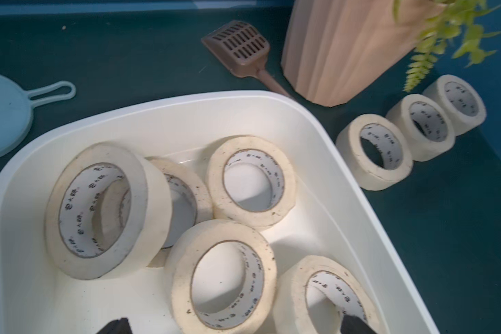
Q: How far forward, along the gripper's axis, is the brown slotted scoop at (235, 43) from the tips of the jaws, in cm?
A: Something like 35.6cm.
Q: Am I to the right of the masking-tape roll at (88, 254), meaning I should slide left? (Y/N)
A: Y
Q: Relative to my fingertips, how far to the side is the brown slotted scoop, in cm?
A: 0.4cm to the left.
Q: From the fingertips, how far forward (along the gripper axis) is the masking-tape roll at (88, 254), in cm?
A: Approx. 8.9cm.
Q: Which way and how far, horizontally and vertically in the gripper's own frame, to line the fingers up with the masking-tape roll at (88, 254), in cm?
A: It's 12.9cm to the left and 5.4cm down.
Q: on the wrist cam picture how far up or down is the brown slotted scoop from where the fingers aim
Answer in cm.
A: Looks like 10.6cm up.
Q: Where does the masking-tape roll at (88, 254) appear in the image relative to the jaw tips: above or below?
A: In the image, the masking-tape roll at (88, 254) is above the jaw tips.
